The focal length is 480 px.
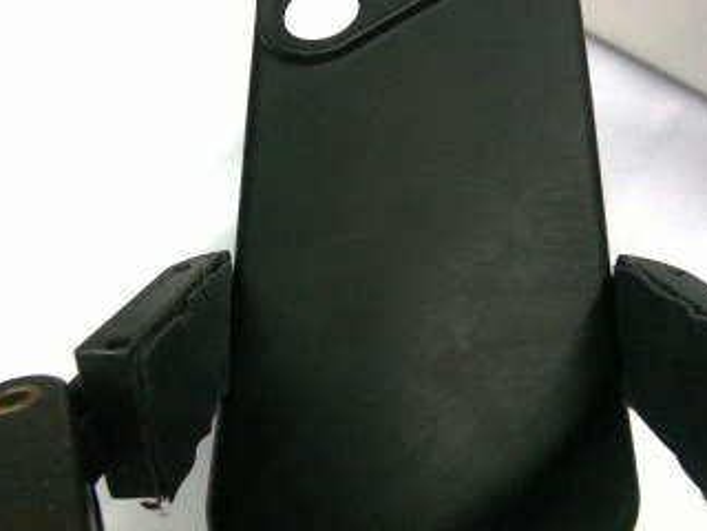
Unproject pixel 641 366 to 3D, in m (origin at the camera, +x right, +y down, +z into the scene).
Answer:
(0.052, 0.018, 0.084)

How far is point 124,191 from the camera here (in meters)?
0.190

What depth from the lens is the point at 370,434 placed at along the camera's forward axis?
90 millimetres

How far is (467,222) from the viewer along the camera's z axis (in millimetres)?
98

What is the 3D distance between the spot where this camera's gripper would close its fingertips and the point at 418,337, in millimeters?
21

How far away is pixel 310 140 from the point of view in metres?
0.110

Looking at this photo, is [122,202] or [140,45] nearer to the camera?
[122,202]

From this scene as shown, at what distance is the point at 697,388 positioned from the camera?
0.072 metres

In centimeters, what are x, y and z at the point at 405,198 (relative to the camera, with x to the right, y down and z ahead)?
(1.1, -1.4, 10.0)

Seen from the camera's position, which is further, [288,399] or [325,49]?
[325,49]

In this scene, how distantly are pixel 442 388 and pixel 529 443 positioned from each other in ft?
0.060

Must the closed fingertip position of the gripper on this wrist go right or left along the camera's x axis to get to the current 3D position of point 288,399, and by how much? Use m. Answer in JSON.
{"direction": "left", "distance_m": 0.027}

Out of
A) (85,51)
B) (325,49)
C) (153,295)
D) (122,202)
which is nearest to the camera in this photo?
(153,295)

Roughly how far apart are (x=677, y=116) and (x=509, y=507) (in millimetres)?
194

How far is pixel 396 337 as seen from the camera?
9.3 centimetres

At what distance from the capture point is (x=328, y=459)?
0.089m

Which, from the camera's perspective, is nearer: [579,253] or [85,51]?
[579,253]

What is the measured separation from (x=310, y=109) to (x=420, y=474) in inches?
3.23

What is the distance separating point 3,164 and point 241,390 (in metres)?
0.170

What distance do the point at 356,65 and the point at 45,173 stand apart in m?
0.147

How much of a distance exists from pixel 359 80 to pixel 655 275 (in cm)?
7.6

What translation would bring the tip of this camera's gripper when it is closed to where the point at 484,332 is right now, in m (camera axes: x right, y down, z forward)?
(0.011, 0.005, -0.021)

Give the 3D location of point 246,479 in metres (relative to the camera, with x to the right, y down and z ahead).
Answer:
(-0.020, 0.040, 0.090)

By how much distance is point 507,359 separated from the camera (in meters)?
0.090

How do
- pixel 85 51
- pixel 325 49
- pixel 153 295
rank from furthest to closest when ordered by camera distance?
pixel 85 51, pixel 325 49, pixel 153 295

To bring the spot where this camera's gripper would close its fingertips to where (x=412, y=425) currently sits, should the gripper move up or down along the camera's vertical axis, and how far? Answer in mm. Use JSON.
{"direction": "down", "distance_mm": 22}

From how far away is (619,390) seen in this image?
0.088 m
